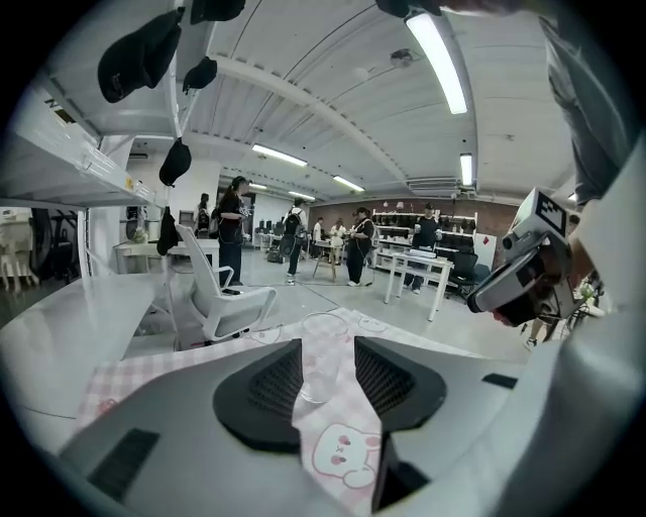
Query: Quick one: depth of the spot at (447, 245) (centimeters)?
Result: 322.9
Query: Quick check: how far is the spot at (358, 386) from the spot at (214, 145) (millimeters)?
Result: 4636
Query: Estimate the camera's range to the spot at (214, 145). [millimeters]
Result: 2583
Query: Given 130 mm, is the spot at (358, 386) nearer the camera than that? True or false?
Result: false
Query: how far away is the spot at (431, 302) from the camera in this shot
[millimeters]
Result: 2376
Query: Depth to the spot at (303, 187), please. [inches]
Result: 207.5
